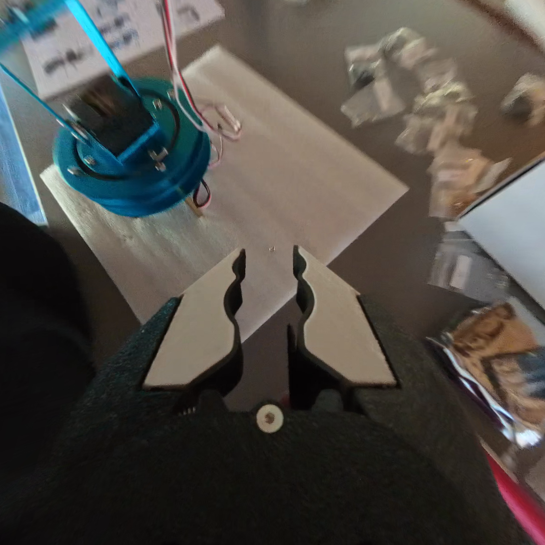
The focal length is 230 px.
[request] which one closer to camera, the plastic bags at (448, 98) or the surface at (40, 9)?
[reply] The surface at (40, 9)
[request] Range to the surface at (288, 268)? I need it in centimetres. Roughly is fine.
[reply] Approximately 22 centimetres
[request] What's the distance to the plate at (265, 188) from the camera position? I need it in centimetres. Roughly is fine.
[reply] Approximately 24 centimetres
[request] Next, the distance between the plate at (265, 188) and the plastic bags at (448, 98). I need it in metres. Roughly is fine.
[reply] Approximately 0.23 metres
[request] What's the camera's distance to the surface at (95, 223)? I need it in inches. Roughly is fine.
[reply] Approximately 10 inches
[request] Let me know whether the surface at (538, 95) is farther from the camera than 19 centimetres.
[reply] Yes
